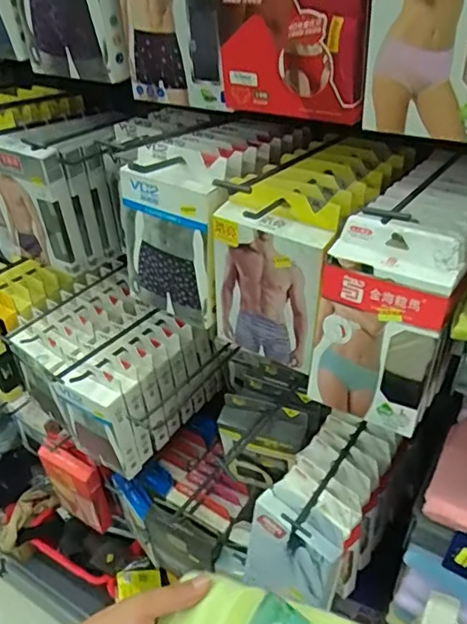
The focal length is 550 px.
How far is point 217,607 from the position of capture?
1.391ft

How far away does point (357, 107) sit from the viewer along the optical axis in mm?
471

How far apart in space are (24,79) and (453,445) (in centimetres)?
88.8

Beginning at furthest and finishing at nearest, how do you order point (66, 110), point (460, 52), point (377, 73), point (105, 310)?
1. point (105, 310)
2. point (66, 110)
3. point (377, 73)
4. point (460, 52)

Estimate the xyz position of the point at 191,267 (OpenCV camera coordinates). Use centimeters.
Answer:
(-5.2, -5.3, 67.1)

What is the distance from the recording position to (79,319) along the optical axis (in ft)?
3.31

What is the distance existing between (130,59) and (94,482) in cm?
78.9

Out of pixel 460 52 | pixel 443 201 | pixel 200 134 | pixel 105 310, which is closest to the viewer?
pixel 460 52

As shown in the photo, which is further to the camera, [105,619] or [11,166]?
[11,166]

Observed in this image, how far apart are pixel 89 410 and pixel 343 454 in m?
0.41

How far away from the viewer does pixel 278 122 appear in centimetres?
77.0

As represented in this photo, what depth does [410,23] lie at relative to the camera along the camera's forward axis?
0.40 m

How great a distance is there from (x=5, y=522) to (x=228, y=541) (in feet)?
2.73

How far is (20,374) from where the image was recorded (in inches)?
41.29

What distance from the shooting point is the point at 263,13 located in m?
0.46

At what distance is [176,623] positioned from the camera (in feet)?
1.40

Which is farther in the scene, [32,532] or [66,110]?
[32,532]

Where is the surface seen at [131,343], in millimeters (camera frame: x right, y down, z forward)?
(-178, 55, 948)

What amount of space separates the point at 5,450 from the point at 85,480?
61.0cm

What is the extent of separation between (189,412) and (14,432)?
2.503 feet

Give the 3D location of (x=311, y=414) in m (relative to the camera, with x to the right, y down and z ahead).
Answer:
(0.121, 0.161, 0.861)

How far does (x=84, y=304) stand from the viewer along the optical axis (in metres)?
1.04

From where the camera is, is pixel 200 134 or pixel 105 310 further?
pixel 105 310
